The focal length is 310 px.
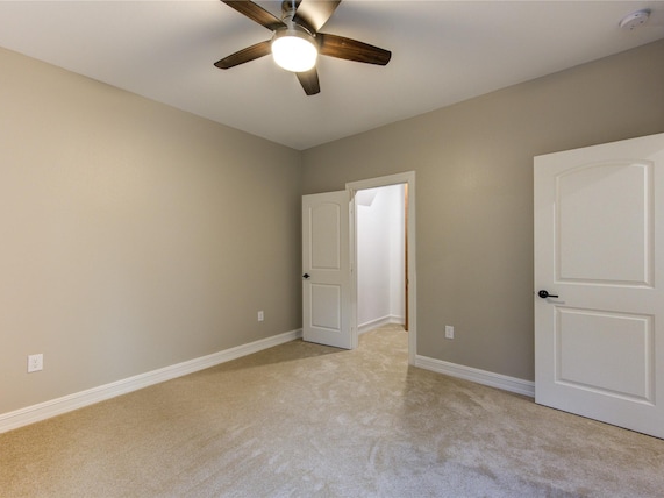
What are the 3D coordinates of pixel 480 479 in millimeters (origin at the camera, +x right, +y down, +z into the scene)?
(792, 1225, 1645)

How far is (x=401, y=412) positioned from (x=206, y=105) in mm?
3241

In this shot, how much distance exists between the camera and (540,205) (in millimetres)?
2407

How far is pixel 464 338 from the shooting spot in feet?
9.73

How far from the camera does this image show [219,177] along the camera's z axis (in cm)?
351

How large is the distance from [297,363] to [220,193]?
2.04 metres

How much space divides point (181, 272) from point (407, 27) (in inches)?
113

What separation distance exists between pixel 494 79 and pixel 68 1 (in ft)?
9.74

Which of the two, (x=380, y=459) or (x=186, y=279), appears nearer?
(x=380, y=459)

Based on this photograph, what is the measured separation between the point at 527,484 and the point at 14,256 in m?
3.51

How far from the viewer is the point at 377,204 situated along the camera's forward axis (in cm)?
519

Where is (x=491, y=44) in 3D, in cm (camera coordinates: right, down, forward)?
(111, -142, 215)

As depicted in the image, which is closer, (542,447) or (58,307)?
(542,447)

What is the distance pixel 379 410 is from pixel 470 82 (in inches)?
109

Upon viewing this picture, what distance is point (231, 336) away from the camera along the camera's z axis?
3598mm

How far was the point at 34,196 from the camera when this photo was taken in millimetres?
2348

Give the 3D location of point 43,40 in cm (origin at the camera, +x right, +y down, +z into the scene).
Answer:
(-193, -140, 215)

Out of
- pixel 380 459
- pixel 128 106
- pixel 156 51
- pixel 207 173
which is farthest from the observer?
pixel 207 173

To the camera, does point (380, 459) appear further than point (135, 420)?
No

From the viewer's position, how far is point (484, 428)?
211 centimetres

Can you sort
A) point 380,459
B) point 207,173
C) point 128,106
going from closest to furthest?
point 380,459 → point 128,106 → point 207,173

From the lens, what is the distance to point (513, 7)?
1.82 m

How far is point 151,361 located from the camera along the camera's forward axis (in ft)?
9.70
